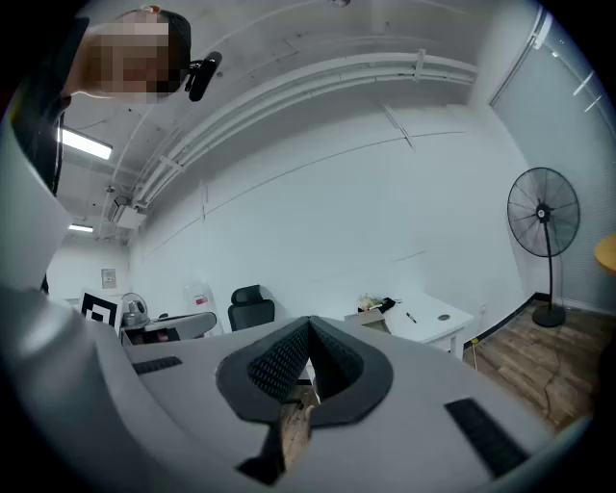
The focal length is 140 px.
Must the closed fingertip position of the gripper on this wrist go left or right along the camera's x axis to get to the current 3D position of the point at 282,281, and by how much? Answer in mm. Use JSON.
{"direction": "left", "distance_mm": 242}

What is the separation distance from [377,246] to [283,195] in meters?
1.01

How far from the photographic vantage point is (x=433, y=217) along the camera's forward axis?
1.02 meters

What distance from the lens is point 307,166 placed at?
1381mm

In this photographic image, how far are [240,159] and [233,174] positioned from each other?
9.29 inches

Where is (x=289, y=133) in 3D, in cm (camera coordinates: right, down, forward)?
(-24.1, -135.7, 150.5)

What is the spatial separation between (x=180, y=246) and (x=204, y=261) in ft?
2.33

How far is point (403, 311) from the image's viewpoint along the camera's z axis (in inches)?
32.21

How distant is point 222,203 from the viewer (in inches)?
64.22

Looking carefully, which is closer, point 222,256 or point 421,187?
point 421,187

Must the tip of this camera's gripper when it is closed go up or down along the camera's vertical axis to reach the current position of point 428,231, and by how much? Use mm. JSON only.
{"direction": "up", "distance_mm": 164}

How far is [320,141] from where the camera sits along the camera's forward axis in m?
1.38

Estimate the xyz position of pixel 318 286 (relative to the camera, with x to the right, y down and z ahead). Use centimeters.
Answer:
(7.9, 36.6, 123.3)

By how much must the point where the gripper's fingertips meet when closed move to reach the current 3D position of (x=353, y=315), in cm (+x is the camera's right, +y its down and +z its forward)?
(32.0, 44.3, 82.5)

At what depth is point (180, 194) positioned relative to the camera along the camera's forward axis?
6.480ft

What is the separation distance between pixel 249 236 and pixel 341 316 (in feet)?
3.89

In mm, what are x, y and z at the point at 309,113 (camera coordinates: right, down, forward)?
(6, -1681, 1477)

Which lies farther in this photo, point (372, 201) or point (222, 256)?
point (222, 256)

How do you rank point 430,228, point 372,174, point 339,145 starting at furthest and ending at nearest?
point 339,145
point 372,174
point 430,228

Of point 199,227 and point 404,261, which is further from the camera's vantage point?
point 199,227

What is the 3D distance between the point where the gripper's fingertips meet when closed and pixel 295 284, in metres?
1.23

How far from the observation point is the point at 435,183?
1.04 meters

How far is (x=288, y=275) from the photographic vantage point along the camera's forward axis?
131.4 cm

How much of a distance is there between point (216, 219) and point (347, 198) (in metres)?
1.57

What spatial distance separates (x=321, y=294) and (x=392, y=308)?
577 millimetres

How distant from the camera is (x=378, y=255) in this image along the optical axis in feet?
3.70

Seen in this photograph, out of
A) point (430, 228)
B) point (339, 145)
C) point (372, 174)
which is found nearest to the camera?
point (430, 228)
